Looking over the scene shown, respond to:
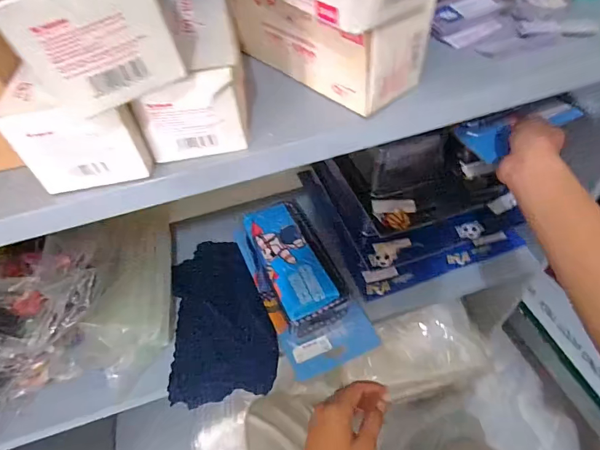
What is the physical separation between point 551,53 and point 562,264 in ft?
0.557

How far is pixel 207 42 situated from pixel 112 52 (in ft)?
0.251

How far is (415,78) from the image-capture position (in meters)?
0.276

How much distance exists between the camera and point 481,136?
17.87 inches

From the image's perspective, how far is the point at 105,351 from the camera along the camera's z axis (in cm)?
48.6

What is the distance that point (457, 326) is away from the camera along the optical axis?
73.5 centimetres

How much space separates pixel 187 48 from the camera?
0.229 meters

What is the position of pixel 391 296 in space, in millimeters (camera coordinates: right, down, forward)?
(131, 102, 557)

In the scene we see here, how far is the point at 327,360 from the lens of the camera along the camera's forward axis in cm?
50.1

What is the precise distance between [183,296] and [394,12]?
1.580 ft

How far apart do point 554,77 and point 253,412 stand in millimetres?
659

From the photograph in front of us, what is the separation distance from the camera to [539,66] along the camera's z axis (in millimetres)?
317

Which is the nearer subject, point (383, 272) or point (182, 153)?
point (182, 153)

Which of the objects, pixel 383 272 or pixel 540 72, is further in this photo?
pixel 383 272

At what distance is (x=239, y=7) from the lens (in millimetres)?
301

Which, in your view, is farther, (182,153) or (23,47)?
(182,153)

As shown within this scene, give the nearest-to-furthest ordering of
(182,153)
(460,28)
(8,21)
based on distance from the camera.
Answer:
(8,21) → (182,153) → (460,28)

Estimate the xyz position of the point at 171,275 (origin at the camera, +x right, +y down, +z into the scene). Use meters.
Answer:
(-0.193, 0.076, 0.584)

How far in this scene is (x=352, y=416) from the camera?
377mm

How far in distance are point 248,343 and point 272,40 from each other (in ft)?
1.366

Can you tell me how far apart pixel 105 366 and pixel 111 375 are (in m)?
0.015

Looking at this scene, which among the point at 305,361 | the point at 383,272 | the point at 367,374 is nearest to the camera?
the point at 305,361

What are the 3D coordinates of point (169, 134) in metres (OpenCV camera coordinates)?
(-0.080, -0.055, 0.238)
